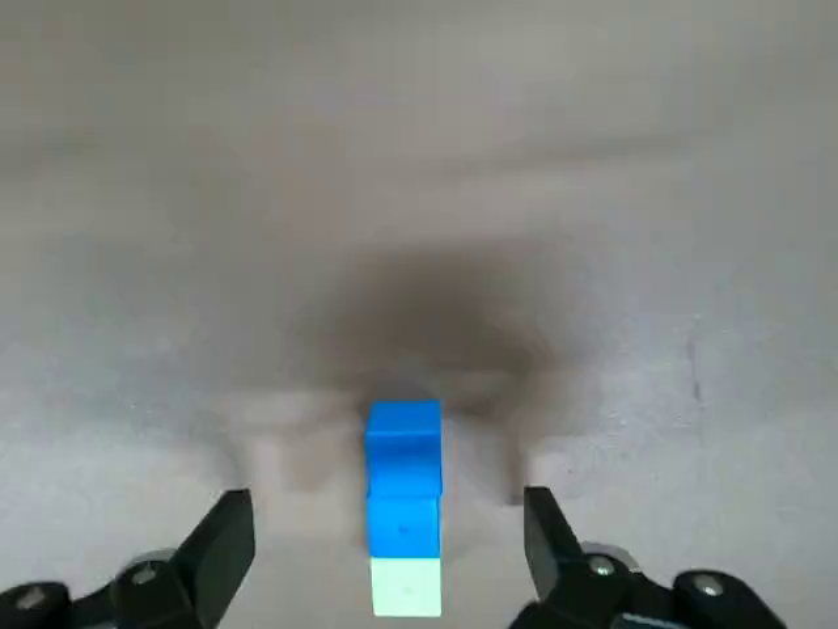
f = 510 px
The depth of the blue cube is 12.9 cm.
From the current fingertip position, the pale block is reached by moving 0.4 cm to the right, 1.6 cm down and 2.1 cm back.
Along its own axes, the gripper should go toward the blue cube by 0.5 cm to the right and 2.3 cm up.
